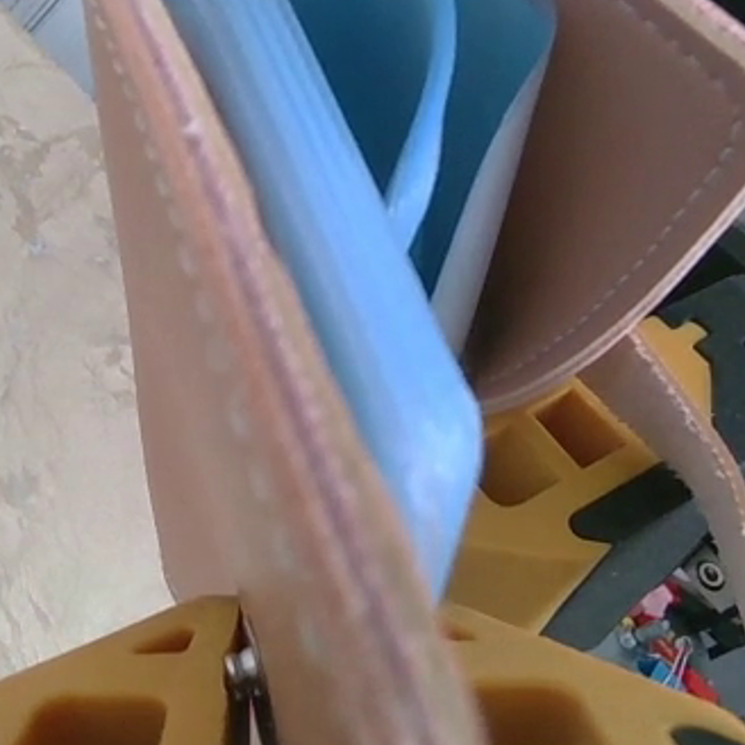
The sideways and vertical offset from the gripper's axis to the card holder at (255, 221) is 0.3 centimeters to the left and 4.8 centimeters up.
